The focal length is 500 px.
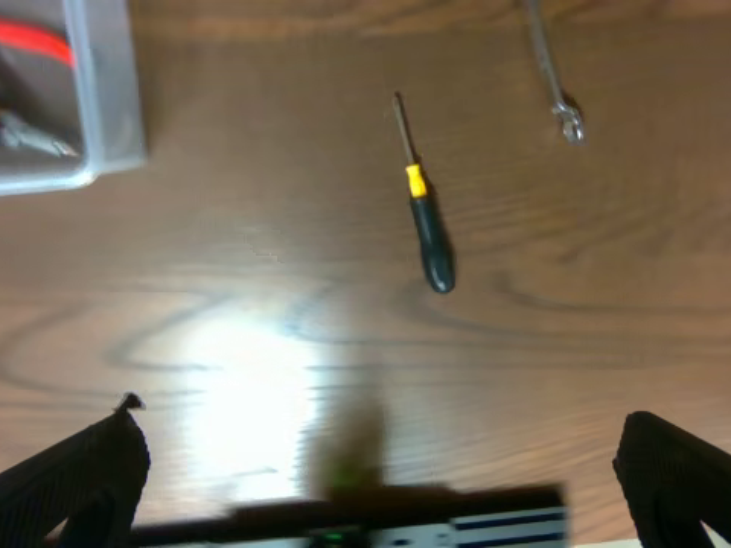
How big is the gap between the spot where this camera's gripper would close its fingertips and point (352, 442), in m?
0.343

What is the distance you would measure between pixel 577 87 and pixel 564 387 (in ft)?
0.789

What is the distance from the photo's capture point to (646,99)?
1.192 ft

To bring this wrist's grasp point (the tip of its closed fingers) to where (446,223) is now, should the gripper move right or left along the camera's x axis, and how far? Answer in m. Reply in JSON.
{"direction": "right", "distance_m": 0.061}

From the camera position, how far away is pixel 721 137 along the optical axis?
0.371 meters

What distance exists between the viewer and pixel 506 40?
353 millimetres

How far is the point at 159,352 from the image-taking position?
0.399 metres

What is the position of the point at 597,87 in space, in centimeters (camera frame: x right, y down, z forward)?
(17.3, -13.9, 36.1)

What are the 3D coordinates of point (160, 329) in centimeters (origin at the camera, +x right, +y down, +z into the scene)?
(-16.2, 4.4, 39.5)

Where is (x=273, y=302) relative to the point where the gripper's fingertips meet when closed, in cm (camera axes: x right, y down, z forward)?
(-7.5, -1.2, 29.8)

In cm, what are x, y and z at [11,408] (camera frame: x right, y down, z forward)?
(-28.8, 11.0, 40.7)

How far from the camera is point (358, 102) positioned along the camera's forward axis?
36.1cm

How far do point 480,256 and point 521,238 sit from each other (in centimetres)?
3.5

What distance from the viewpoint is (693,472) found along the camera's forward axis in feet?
0.234

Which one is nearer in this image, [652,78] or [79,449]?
[79,449]

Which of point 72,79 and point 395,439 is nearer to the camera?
point 72,79

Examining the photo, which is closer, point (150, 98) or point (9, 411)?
point (150, 98)

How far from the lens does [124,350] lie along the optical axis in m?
0.398

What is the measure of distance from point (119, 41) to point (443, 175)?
25.0 centimetres

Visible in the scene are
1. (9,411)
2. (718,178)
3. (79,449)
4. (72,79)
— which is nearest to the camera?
(79,449)

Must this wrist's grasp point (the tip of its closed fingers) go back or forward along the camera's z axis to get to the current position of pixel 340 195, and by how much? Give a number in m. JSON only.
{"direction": "forward", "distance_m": 0.280}

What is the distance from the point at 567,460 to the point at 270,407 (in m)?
0.262

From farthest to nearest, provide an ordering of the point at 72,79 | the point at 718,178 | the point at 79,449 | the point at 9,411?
1. the point at 9,411
2. the point at 718,178
3. the point at 72,79
4. the point at 79,449

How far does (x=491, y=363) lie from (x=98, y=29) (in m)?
0.385

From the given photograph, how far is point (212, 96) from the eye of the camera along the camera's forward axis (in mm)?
358

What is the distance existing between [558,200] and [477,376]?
157mm

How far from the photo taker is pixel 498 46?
1.160 ft
